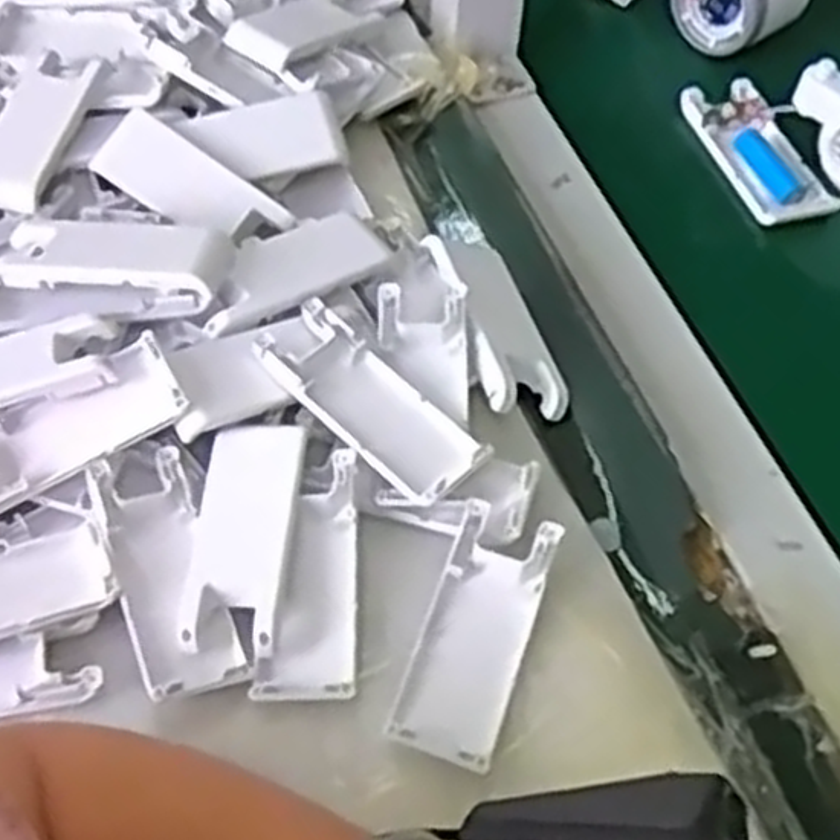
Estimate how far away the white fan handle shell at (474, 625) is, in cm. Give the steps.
Edge pixels: (548, 521), (465, 769)
Real size ≈ 9.8 cm
Size in pixels = sqrt((548 - 465)^2 + (769 - 521)^2) = 262 px
Focal length ≈ 1140 px
Distance from the camera = focal length * real size / size in pixels = 1140 * 9.8 / 262 = 42.6 cm
